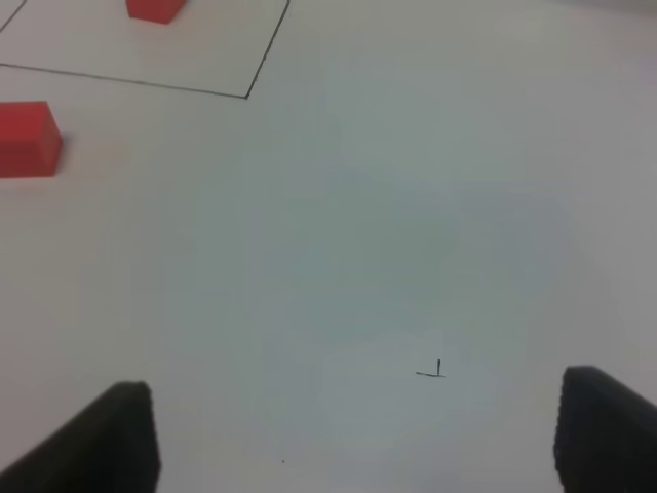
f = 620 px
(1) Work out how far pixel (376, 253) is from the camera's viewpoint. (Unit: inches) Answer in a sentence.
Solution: In this image, the depth of pixel (376, 253) is roughly 17.5 inches.
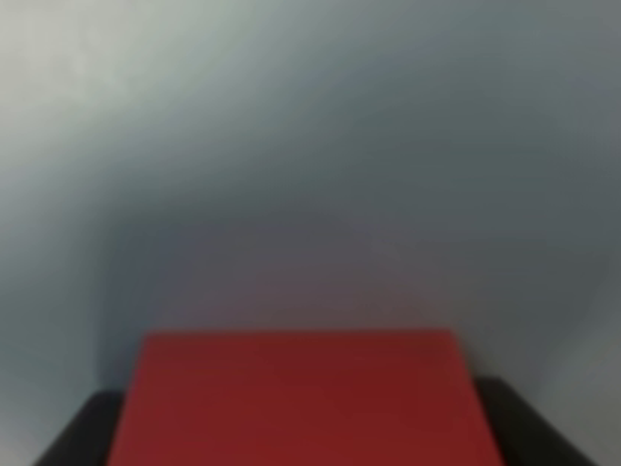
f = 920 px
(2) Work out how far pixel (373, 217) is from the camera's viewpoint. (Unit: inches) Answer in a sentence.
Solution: In this image, the depth of pixel (373, 217) is roughly 4.5 inches.
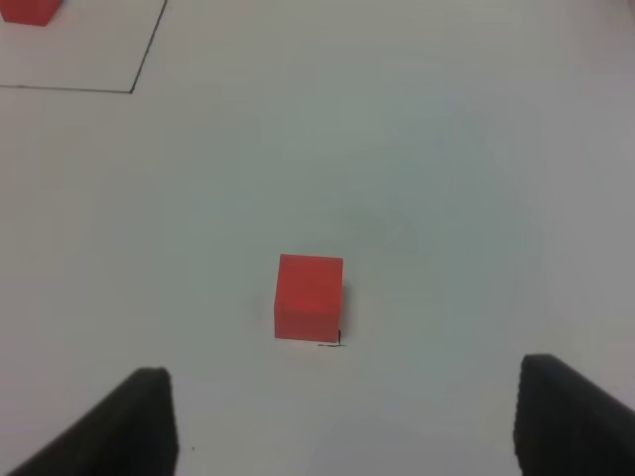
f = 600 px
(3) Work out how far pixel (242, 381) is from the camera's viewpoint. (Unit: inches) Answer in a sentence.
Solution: In this image, the depth of pixel (242, 381) is roughly 14.5 inches.
